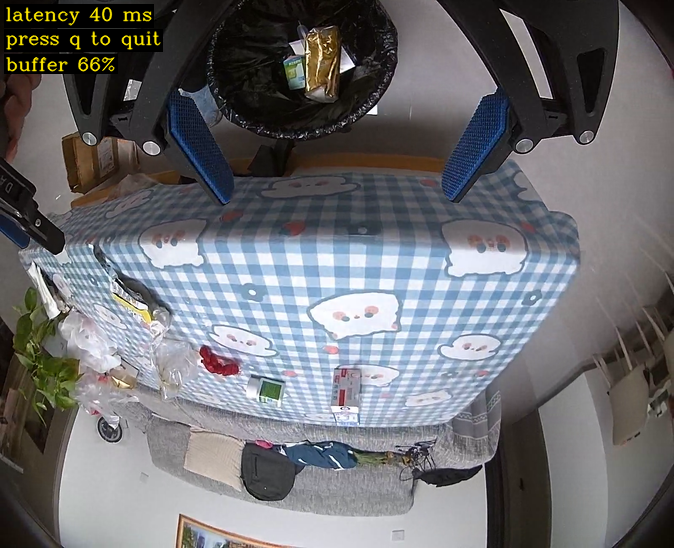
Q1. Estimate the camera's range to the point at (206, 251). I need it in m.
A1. 0.248 meters

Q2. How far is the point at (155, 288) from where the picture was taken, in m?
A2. 0.298 meters

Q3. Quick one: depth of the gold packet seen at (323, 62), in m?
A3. 0.397 meters

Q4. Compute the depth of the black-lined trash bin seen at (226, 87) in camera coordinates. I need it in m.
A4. 0.303 meters

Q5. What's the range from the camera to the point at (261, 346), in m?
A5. 0.362 meters

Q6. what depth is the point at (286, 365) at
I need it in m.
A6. 0.395 meters

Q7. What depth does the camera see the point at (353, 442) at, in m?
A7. 0.997 meters

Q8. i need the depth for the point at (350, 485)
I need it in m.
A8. 1.199 meters

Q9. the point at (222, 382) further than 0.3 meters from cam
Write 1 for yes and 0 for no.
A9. 1

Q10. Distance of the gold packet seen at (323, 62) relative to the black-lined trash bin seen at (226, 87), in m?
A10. 0.217 meters

